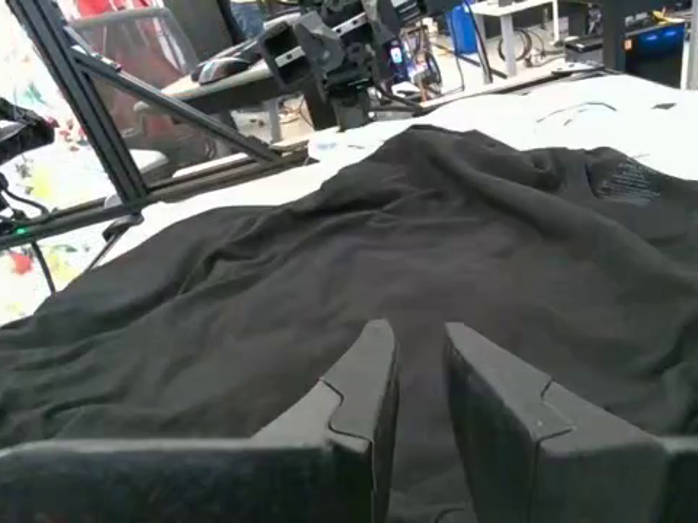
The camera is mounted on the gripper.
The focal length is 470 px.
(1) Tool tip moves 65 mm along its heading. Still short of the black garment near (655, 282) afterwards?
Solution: yes
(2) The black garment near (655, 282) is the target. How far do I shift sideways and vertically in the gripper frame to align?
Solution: It's 154 mm right and 54 mm down.
